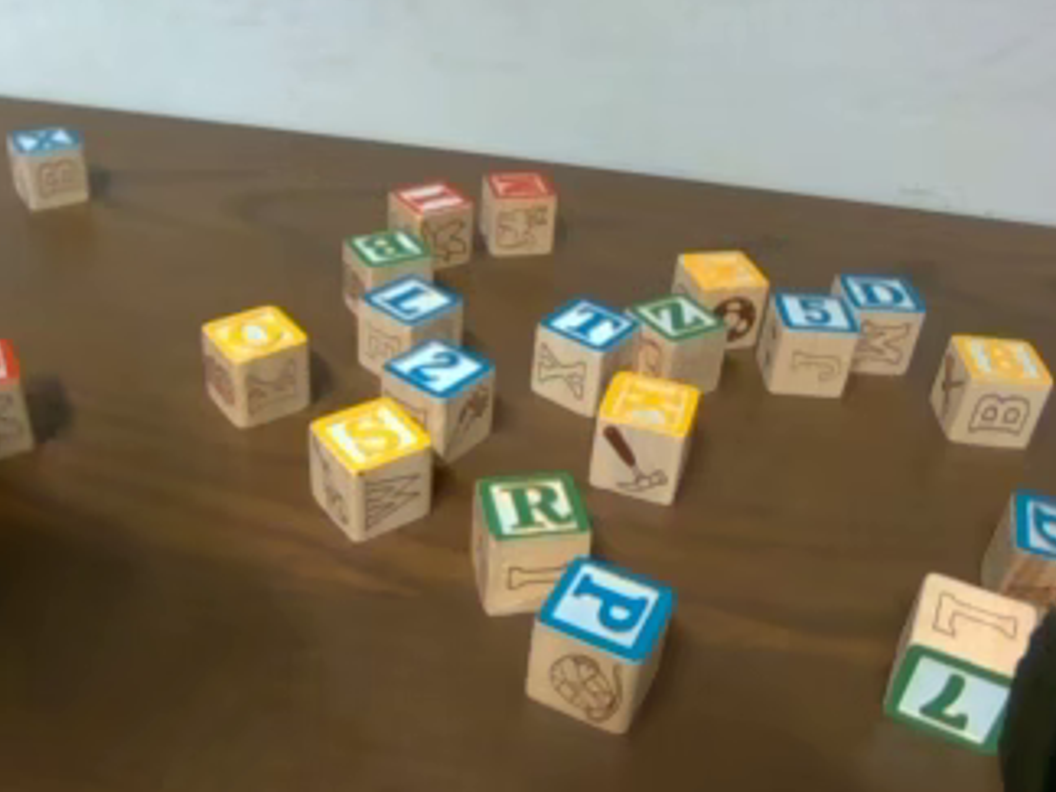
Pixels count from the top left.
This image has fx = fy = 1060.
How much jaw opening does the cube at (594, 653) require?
around 33 mm

